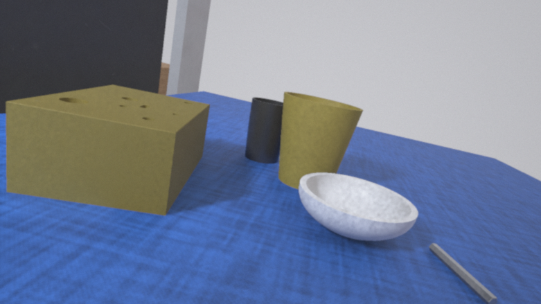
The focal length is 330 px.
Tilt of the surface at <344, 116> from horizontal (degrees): 82°
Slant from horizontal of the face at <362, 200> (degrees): 47°
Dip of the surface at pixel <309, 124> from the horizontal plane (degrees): 82°
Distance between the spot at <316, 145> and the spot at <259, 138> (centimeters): 9.2 centimetres
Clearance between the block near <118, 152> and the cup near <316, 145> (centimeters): 7.5 centimetres
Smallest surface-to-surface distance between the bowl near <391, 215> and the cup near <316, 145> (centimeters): 2.0 centimetres
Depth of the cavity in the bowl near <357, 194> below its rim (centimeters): 2.6 centimetres
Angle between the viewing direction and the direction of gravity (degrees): 76°
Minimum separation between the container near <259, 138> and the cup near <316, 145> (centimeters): 1.5 centimetres
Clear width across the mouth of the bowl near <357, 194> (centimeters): 8.3 centimetres
